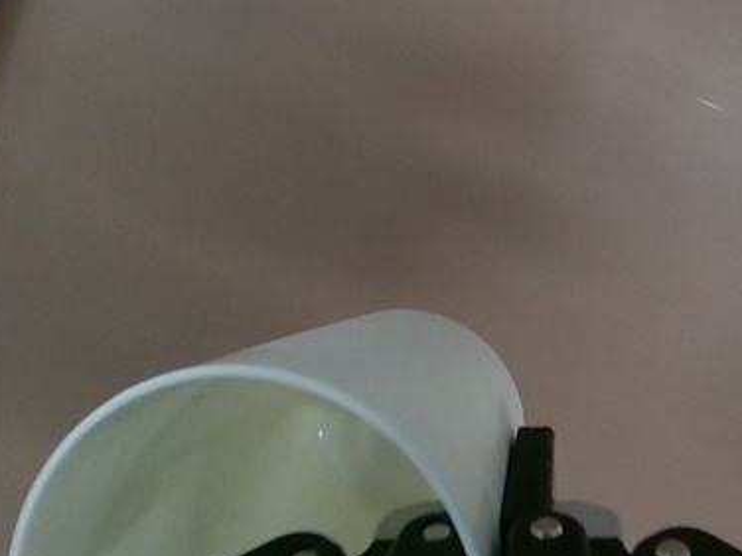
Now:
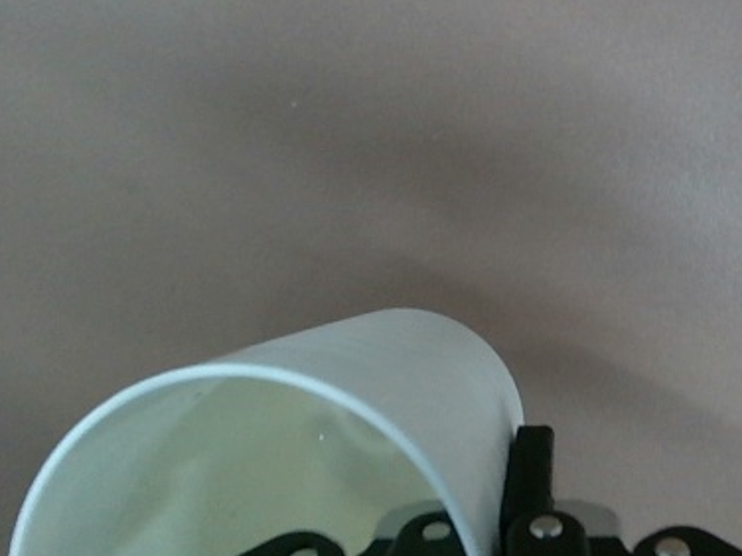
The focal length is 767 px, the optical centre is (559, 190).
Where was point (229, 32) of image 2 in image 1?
[546, 152]
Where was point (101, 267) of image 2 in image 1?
[469, 300]
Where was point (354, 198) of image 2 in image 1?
[628, 253]
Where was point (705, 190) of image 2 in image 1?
out of view
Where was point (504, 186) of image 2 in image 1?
[723, 243]
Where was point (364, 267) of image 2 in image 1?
[635, 295]
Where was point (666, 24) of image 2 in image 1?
out of view
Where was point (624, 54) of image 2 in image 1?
out of view
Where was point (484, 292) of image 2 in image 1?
[711, 308]
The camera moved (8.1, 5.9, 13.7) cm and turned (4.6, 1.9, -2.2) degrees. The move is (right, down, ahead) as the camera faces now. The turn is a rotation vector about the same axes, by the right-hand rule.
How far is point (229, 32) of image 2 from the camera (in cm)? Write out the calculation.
Same point in image 1: (546, 152)
Lens distortion: small
Corrected for the turn = (546, 152) rotated by (-4.6, -1.9, 2.2) degrees = (521, 213)
Disparity in x = 521 - 229 = 292 px
Pixels from centre = 521 - 559 = -38 px
Depth = (focal length × move right - pixels from centre × move ahead) / disparity = (767 × 8.1 - (-38) × 13.7) / 292 = (6212.7 - (-520.6)) / 292 = 6733.3 / 292 = 23.1 cm
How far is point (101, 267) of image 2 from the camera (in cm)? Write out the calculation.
Same point in image 1: (469, 300)
Lens distortion: small
Corrected for the turn = (469, 300) rotated by (-4.6, -1.9, 2.2) degrees = (436, 360)
Disparity in x = 436 - 101 = 335 px
Pixels from centre = 436 - 559 = -123 px
Depth = (focal length × move right - pixels from centre × move ahead) / disparity = (767 × 8.1 - (-123) × 13.7) / 335 = (6212.7 - (-1685.1)) / 335 = 7897.8 / 335 = 23.6 cm
